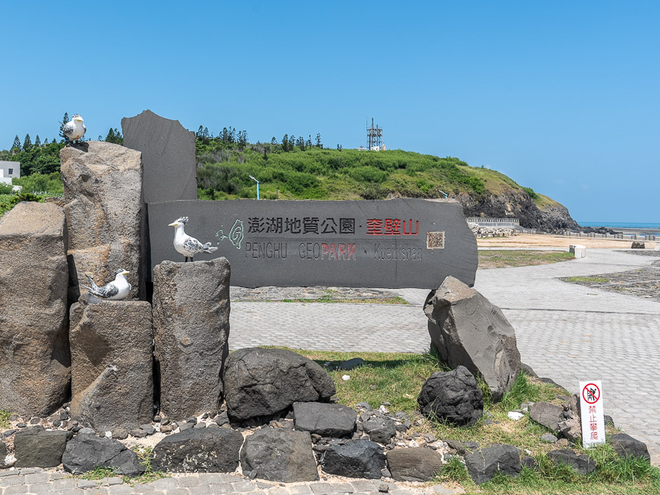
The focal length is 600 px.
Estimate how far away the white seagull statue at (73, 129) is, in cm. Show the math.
Endpoints: (65, 136), (83, 118)
Real size ≈ 27.6 cm
Size in the image = √((83 − 65)² + (136 − 118)²) = 25 px
Distance from the camera = focal length × real size ÷ size in the image = 600 × 27.6 ÷ 25 = 662.4 cm
